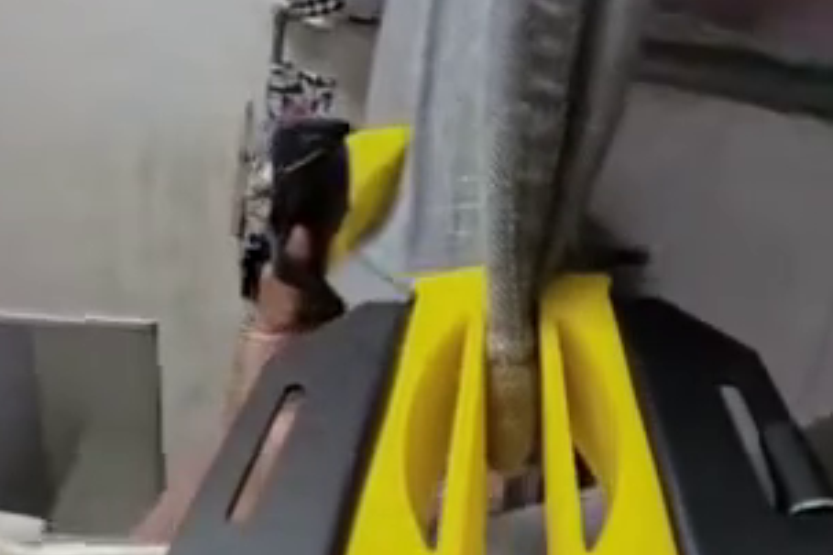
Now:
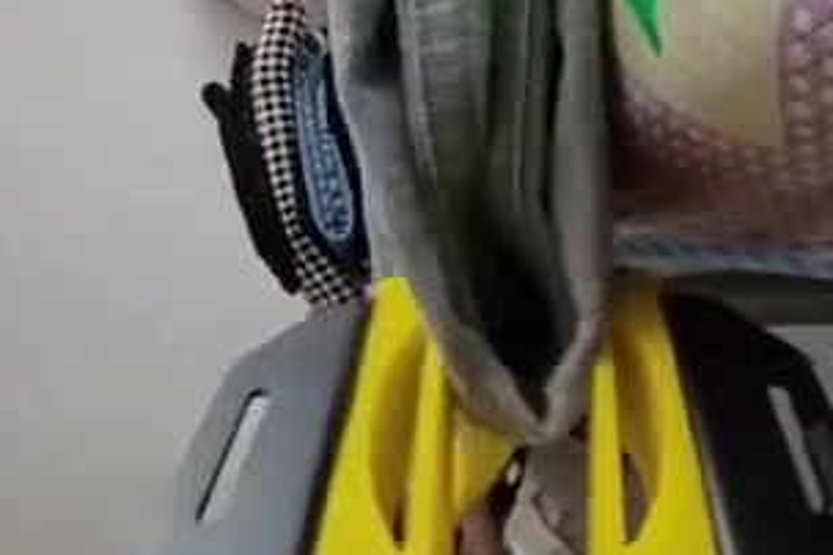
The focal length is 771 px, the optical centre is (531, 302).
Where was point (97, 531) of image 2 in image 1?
[48, 204]
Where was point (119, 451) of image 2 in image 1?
[70, 128]
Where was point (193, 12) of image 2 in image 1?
out of view
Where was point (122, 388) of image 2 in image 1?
[81, 64]
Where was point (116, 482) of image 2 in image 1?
[63, 158]
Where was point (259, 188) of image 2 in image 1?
out of view
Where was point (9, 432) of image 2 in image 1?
out of view
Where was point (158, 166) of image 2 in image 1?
out of view
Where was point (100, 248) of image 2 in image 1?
out of view
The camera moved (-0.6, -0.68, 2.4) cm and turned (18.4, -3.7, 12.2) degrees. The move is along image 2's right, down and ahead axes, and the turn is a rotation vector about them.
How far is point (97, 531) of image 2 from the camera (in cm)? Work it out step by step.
Match in image 1: (48, 204)
Lens distortion: too large to triangulate
Estimated depth ≈ 271.1 cm
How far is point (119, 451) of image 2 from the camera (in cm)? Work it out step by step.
Match in image 1: (70, 128)
Lens distortion: too large to triangulate
Estimated depth ≈ 271.2 cm
